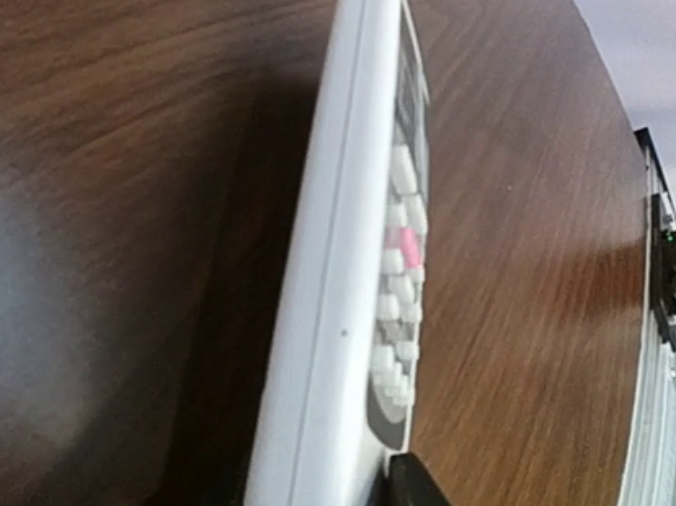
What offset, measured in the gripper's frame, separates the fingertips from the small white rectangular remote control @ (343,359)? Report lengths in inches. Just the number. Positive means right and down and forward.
[+0.1, -1.2, +0.0]
